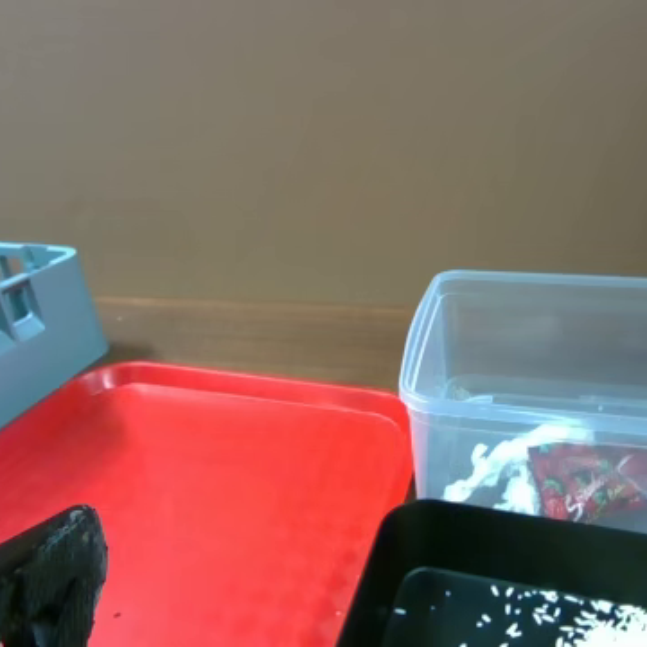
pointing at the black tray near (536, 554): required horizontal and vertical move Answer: 7.8 centimetres to the right, then 16.2 centimetres down
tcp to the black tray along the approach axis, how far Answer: About 15.2 centimetres
